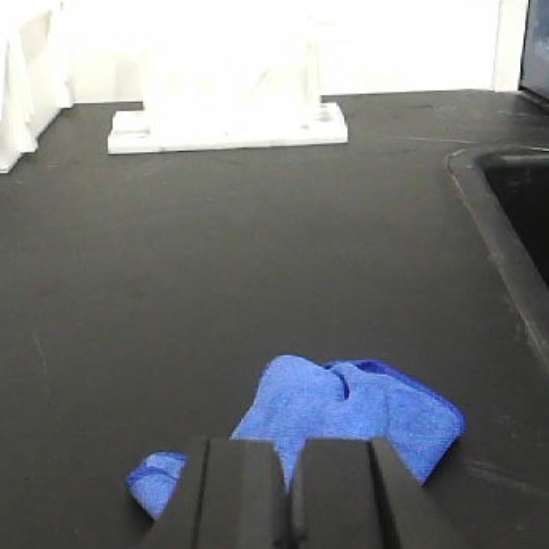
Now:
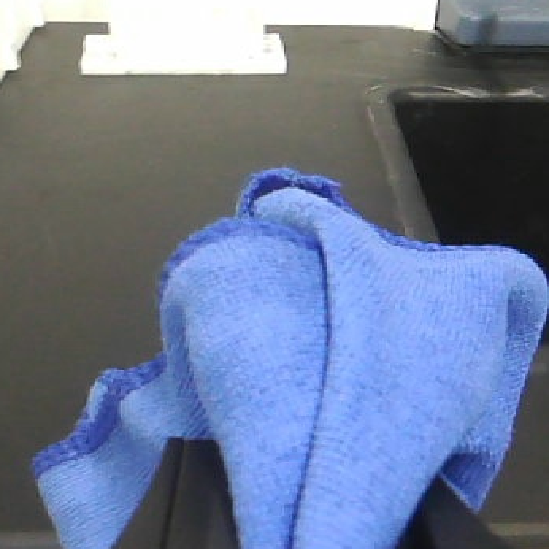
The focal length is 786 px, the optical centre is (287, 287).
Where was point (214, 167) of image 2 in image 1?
[263, 251]
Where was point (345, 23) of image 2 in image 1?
[413, 88]
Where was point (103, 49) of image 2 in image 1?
[135, 127]
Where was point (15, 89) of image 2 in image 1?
[29, 172]
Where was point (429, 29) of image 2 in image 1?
[513, 90]
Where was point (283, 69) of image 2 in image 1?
[344, 137]
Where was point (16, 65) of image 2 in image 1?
[34, 147]
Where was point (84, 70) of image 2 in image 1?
[112, 149]
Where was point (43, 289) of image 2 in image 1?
[25, 421]
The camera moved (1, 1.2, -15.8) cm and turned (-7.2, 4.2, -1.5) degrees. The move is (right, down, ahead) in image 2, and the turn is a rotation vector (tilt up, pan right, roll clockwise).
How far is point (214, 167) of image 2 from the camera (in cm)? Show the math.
Match in image 1: (263, 251)
Lens distortion: small
With the camera's turn undone = (263, 251) rotated by (7.2, -4.2, 1.5) degrees = (207, 149)
Parallax in y = 149 − 167 = -18 px
Pixels from centre = 149 − 287 = -138 px
Depth = (focal length × move down − pixels from centre × move ahead) / parallax = (786 × 1.2 − (-138) × (-15.8)) / (-18) = (943.2 − 2180.4) / (-18) = -1237.2 / (-18) = 68.7 cm
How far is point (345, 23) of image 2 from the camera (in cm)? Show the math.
Match in image 1: (413, 88)
Lens distortion: small
With the camera's turn undone = (413, 88) rotated by (7.2, -4.2, 1.5) degrees = (365, -16)
Parallax in y = -16 − 23 = -39 px
Pixels from centre = -16 − 287 = -303 px
Depth = (focal length × move down − pixels from centre × move ahead) / parallax = (786 × 1.2 − (-303) × (-15.8)) / (-39) = (943.2 − 4787.4) / (-39) = -3844.2 / (-39) = 98.6 cm
